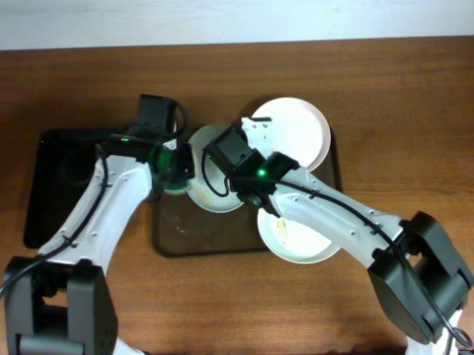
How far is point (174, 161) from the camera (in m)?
0.752
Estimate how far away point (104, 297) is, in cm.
45.3
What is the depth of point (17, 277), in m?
0.433
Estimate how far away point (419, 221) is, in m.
0.481
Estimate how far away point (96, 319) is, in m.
0.439
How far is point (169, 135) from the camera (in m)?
0.695
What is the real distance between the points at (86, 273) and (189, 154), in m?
0.377
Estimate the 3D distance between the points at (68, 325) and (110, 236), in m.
0.100
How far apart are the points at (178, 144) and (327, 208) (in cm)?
34.5
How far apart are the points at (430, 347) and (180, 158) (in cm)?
48.4
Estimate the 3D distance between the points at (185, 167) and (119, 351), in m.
0.319
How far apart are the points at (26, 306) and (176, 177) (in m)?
0.375
